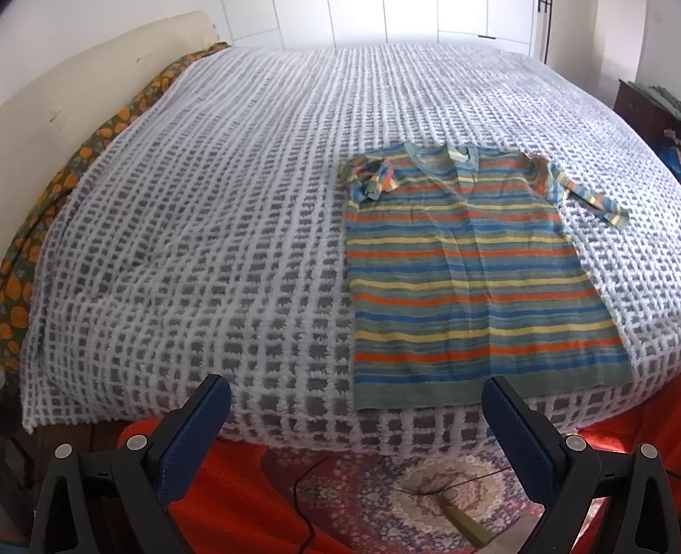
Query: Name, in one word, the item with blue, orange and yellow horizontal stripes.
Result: Shirt
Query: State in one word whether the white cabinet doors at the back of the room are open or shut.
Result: Shut
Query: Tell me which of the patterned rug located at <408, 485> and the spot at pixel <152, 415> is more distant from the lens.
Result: patterned rug located at <408, 485>
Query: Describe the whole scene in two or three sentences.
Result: A striped top is laid out on a bed covered with a textured white and grey blanket, with a cream headboard on the left and white cabinets at the back. Two dark gripper fingers reach in from the bottom of the view. Below the bed's edge are bright red fabric and a patterned rug with a dark cable across it.
